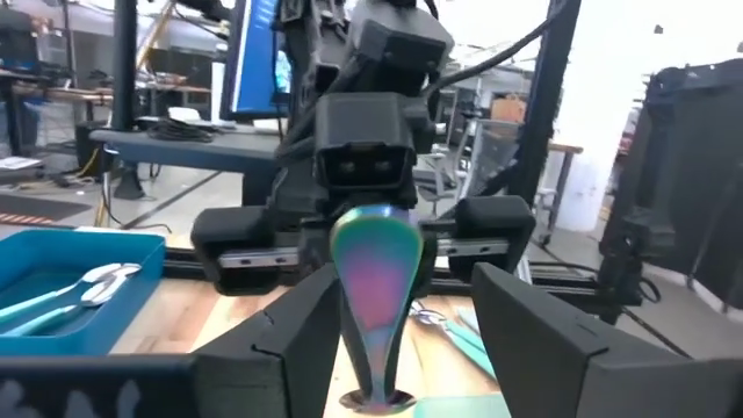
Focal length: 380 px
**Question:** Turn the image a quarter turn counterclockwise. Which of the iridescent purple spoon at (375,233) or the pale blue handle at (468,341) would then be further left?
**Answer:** The iridescent purple spoon

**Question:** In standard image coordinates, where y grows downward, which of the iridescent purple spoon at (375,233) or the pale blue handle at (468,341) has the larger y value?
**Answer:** The pale blue handle

